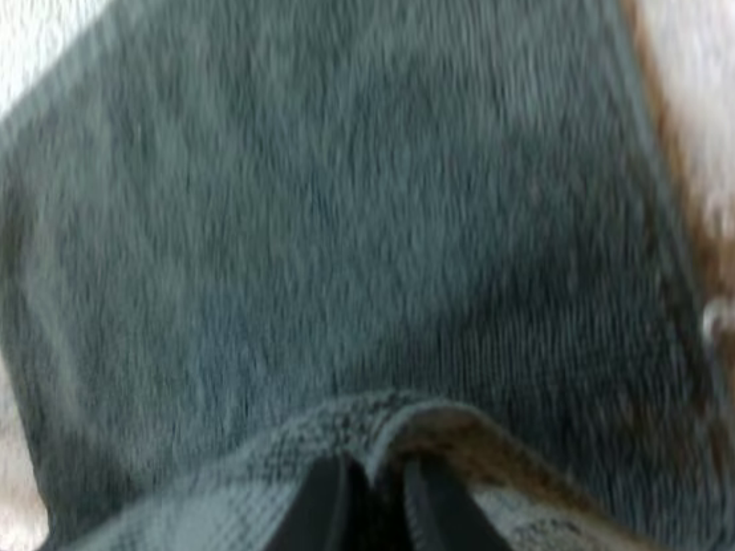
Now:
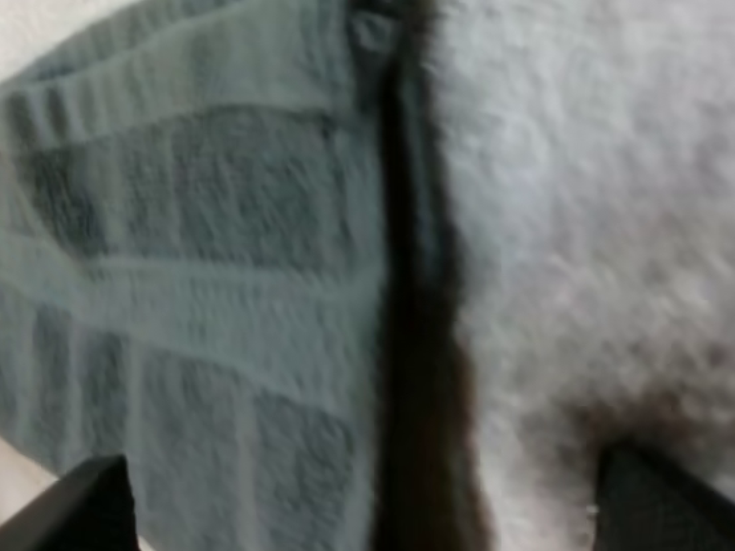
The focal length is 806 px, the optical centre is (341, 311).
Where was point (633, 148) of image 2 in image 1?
out of view
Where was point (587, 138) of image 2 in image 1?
out of view
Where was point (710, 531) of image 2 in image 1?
on the gripper
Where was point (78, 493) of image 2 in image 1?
on the gripper
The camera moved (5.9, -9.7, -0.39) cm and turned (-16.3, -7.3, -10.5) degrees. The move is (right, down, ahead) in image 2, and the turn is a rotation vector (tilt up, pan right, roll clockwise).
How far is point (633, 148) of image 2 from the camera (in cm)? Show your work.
Match in image 1: out of view, so can't triangulate
Depth ≈ 9.2 cm
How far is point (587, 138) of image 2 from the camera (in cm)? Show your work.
Match in image 1: out of view, so can't triangulate
Depth ≈ 9.6 cm
